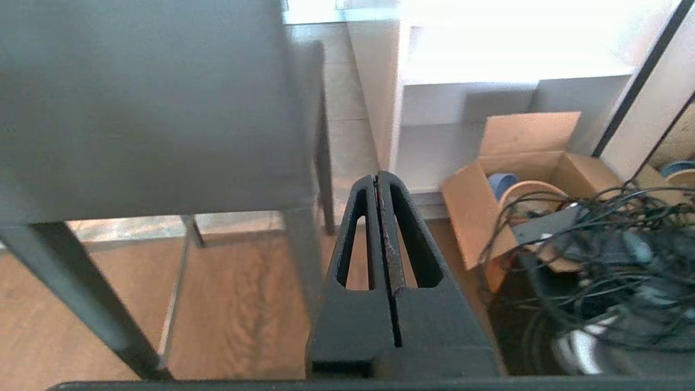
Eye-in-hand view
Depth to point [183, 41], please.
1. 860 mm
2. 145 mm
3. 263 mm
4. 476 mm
3.
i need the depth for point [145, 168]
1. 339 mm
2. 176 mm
1.
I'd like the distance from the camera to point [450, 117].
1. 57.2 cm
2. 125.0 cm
2.
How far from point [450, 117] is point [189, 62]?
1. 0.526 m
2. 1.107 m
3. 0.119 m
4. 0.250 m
2.
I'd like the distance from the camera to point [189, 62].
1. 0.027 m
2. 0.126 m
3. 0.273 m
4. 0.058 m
3.
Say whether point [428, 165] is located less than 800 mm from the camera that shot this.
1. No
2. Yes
1.
